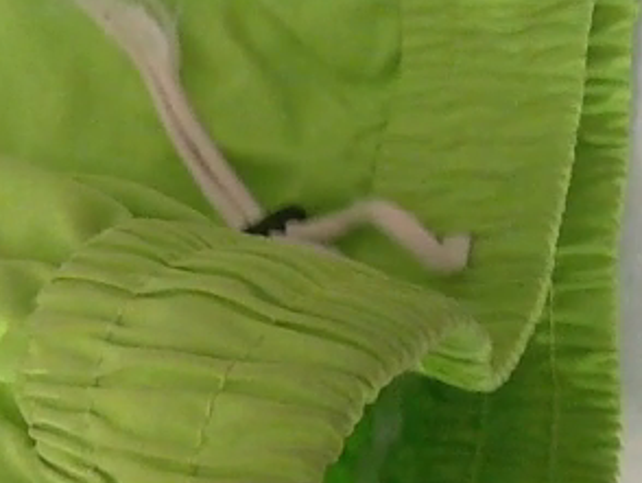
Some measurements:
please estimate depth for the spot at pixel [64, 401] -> 10.0 centimetres
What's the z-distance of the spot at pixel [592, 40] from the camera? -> 21.4 centimetres
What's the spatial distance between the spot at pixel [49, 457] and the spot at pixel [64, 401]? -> 0.7 centimetres
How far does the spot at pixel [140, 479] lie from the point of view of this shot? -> 9.2 centimetres
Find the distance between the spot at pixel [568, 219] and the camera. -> 21.7 centimetres
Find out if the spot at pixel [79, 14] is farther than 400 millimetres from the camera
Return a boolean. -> false
